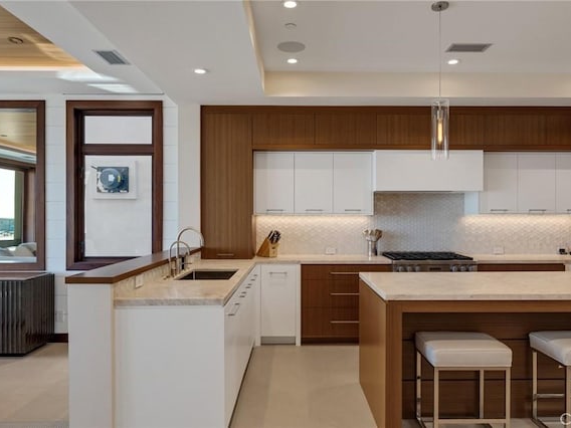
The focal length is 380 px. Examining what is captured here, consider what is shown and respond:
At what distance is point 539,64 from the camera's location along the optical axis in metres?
3.96

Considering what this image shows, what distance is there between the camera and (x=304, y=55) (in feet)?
12.4

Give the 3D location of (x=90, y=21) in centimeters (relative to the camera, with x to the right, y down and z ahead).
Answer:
(-128, -127, 257)

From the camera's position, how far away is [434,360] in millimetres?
2243

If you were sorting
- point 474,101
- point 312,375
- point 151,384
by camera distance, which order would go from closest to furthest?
point 151,384 → point 312,375 → point 474,101

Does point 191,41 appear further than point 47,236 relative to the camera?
No

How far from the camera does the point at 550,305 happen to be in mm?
2307

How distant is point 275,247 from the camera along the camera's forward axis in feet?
15.6

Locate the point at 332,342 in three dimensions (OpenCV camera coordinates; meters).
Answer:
(0.54, 1.47, 4.39)

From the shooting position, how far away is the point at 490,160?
15.3ft

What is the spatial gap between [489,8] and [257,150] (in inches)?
106

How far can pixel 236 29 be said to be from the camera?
2.66 meters

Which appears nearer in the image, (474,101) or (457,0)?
(457,0)

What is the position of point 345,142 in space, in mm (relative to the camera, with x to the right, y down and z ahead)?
(714, -856, 4559)

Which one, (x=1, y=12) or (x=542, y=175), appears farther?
(x=542, y=175)

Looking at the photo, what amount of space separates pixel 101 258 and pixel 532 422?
4615mm

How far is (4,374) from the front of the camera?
3.69 m

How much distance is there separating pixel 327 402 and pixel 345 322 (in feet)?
4.76

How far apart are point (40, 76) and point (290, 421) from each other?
418 centimetres

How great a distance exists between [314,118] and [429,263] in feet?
7.00

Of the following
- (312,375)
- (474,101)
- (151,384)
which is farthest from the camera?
(474,101)

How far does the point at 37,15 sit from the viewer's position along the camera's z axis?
275cm

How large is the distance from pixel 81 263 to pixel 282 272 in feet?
8.00
